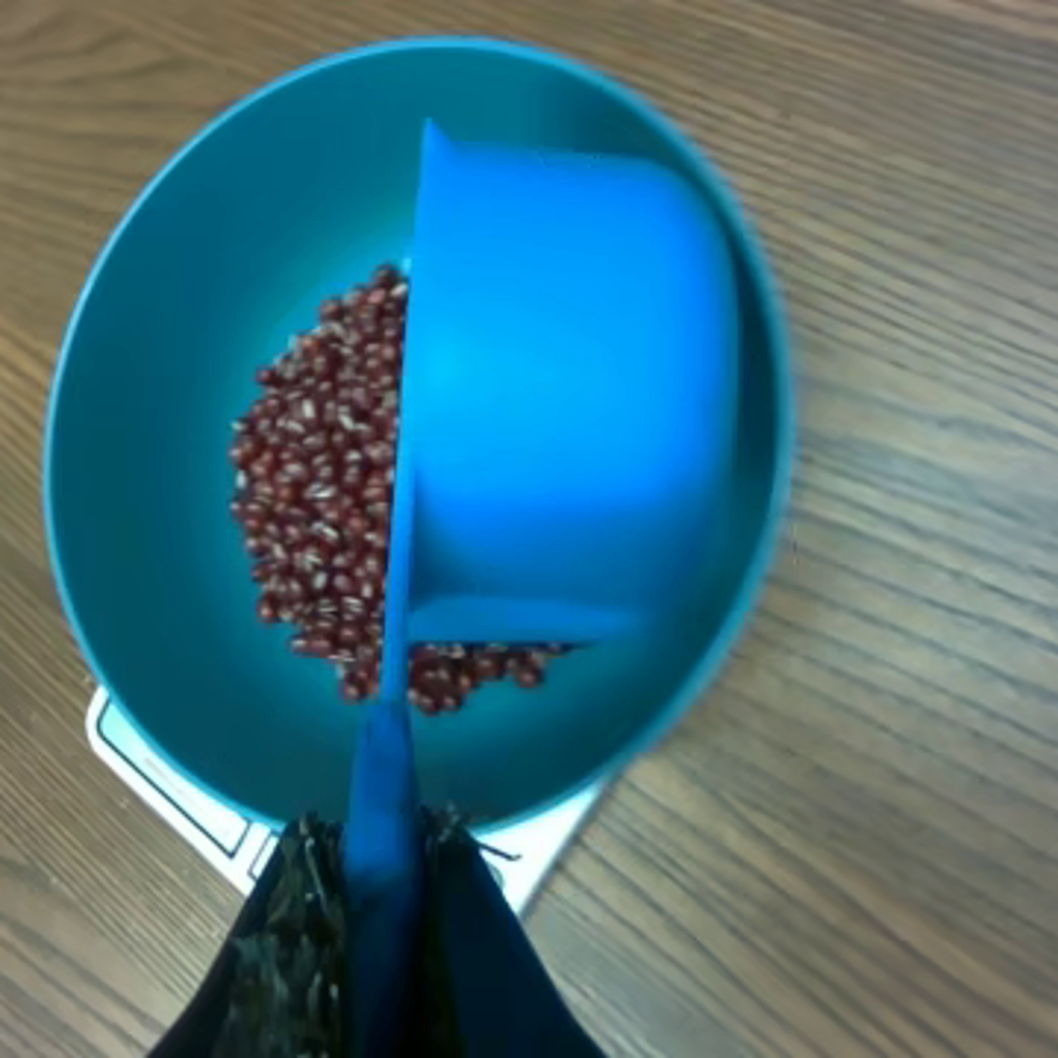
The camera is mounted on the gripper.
Can you estimate how long the blue scoop located at (574, 321) is? It's 3.0 in long.
What's the distance from my viewpoint to the blue scoop located at (574, 321)? About 5.1 in.
What's the distance between the blue scoop located at (574, 321) and the bowl located at (268, 218)? Around 5.4 in.
